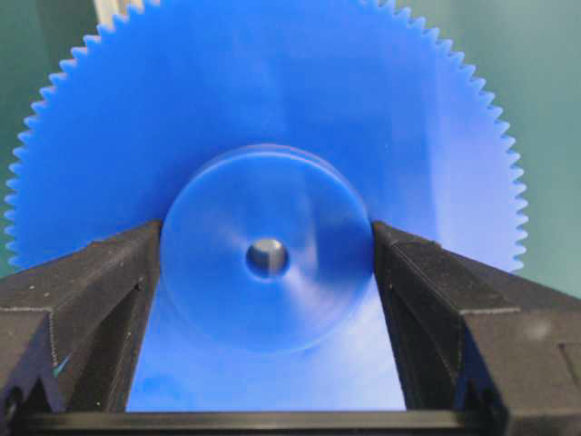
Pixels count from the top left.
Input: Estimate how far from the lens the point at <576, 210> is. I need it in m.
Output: ~0.289 metres.
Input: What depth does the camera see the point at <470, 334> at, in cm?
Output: ~9.2 centimetres.
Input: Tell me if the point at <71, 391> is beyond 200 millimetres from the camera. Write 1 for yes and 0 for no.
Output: 0
